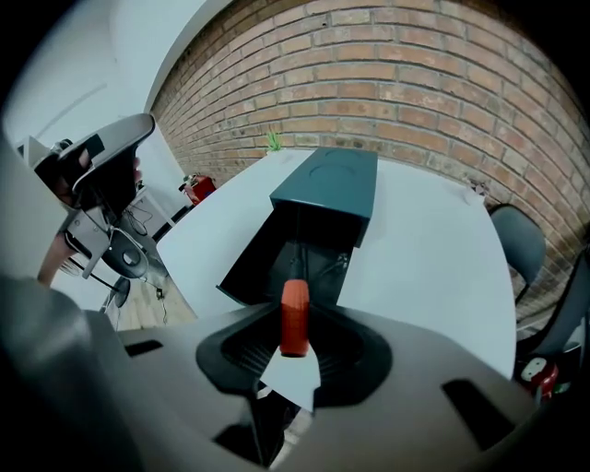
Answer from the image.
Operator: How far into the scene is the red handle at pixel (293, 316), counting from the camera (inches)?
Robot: Approx. 3.7 inches.
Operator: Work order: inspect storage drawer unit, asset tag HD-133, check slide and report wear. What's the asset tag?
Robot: HD-133
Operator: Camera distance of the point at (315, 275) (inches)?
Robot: Approx. 7.4 inches.
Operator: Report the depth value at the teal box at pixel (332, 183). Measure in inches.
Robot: Approx. 8.0 inches.
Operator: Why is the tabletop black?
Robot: The tabletop is actually white, not black.
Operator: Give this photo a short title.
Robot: Gripper at an Open Drawer
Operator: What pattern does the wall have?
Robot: The wall shows rows of bricks separated by pale mortar lines.
